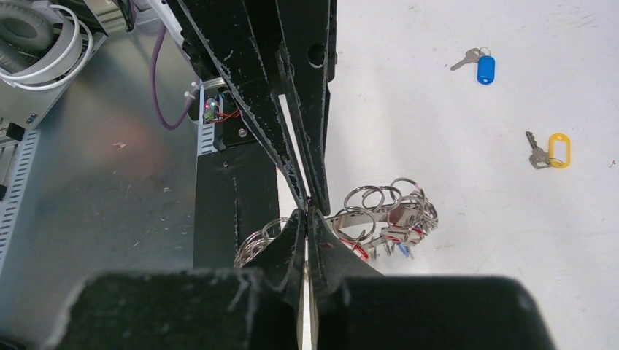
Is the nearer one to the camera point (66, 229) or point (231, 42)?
point (231, 42)

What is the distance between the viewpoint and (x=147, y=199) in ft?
1.591

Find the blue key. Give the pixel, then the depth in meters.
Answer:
[482, 65], 0.451 meters

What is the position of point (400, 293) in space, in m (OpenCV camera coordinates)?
(0.009, 0.012, 0.032)

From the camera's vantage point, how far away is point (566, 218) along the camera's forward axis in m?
0.356

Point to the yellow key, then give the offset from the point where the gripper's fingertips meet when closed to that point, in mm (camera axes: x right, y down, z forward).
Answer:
(552,151), offset (302, -51, 239)

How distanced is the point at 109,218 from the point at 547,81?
66.7 cm

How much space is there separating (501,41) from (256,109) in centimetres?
48.2

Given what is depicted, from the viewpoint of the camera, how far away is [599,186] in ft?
1.187

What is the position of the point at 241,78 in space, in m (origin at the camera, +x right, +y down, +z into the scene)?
(-0.028, -0.041, 0.129)

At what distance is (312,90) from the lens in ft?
0.444

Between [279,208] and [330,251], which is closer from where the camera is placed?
[330,251]

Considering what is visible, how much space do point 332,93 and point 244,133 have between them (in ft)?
0.488

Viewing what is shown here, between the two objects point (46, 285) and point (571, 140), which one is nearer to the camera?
point (571, 140)

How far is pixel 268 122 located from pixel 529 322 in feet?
0.402

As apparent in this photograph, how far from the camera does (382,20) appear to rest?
0.526m

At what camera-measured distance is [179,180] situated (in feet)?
1.594

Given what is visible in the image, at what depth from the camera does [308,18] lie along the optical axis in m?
0.120

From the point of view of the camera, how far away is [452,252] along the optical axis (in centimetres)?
36.6
